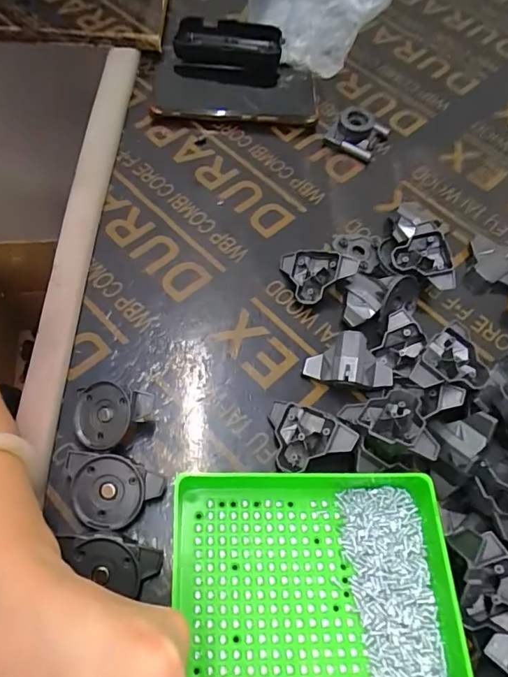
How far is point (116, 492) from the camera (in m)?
0.279
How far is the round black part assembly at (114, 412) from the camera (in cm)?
30.4
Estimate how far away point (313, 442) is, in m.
0.305
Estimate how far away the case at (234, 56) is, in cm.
50.9
